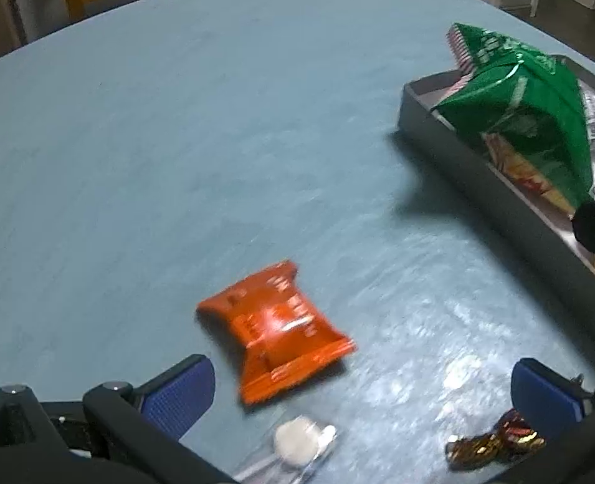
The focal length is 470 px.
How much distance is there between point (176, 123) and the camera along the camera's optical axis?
348 mm

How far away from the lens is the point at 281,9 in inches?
19.25

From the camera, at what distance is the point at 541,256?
0.234 meters

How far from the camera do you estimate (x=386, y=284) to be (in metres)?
0.247

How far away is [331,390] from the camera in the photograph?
210 mm

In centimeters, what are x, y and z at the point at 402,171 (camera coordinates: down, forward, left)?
(-4.8, 30.4, -7.0)

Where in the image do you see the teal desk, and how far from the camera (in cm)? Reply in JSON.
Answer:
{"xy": [114, 158], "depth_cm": 32.6}

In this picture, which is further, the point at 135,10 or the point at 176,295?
the point at 135,10

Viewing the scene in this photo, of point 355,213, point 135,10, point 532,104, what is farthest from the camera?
point 135,10

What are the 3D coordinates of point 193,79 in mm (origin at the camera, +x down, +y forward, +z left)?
(-144, 390, 96)

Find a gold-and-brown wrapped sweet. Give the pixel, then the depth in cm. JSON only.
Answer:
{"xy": [495, 443], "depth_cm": 17.7}

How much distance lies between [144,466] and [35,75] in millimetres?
495

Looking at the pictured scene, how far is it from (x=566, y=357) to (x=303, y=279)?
0.493 ft

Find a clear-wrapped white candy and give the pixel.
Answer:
[298, 443]

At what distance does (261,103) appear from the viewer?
360mm

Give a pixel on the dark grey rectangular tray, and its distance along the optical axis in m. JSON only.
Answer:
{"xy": [496, 179], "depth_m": 0.245}

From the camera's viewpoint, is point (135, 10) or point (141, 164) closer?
point (141, 164)

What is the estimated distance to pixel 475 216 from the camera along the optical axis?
0.276 metres

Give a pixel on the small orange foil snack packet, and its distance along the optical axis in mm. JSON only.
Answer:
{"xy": [278, 330], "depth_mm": 206}

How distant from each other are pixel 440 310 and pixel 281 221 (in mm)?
107

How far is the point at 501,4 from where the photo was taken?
7.336 feet

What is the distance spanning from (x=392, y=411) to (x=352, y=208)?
13.0 centimetres
